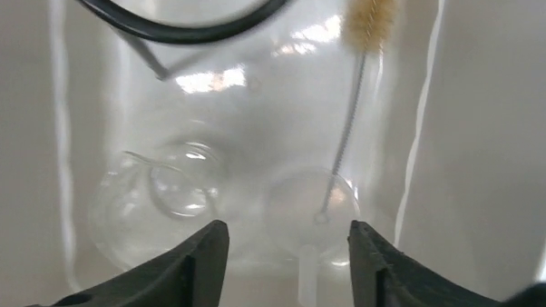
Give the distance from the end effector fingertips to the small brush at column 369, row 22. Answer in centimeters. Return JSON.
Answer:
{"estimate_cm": 14}
